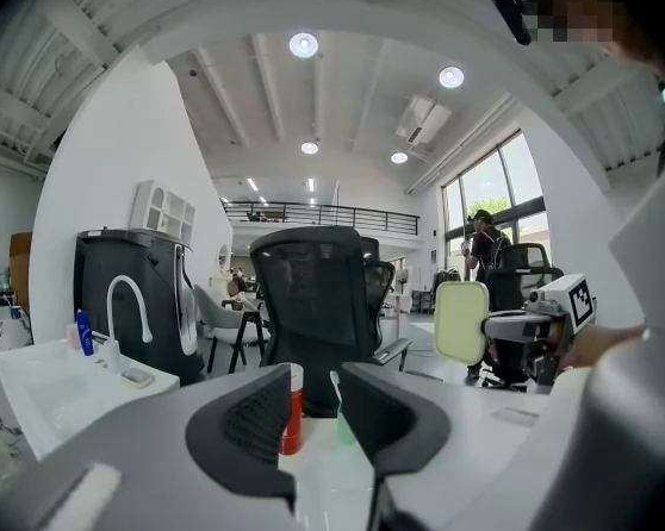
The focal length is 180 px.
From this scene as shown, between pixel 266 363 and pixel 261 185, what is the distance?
286.95 inches

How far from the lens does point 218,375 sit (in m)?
1.164

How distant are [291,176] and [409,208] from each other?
4.876 m

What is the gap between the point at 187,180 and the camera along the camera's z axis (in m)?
2.299

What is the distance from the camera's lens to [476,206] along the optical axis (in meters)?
4.650

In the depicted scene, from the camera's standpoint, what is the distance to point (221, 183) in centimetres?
622.7

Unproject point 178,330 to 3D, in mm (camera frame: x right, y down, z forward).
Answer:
(-962, 399, 856)

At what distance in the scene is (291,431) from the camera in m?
0.270

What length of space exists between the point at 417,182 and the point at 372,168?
1884 mm

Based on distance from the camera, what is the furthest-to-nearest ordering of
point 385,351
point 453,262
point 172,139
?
point 453,262 > point 172,139 > point 385,351

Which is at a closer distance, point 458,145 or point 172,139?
point 172,139

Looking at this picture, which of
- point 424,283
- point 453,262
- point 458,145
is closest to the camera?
point 458,145

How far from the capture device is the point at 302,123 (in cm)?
557.7

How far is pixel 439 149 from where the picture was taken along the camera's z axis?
16.548ft

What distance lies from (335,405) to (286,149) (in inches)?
309.92

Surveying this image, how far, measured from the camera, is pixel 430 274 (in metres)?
6.115

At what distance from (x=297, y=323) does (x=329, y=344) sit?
0.141 metres

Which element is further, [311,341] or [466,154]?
[466,154]

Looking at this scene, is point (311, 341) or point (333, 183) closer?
point (311, 341)

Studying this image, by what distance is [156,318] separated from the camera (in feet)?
2.262

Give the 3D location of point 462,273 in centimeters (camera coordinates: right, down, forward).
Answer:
(408.8, 19.2, 503.7)

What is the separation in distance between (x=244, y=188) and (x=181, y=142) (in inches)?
188.03

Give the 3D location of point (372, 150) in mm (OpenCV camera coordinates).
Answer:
(1622, -4549, 6495)
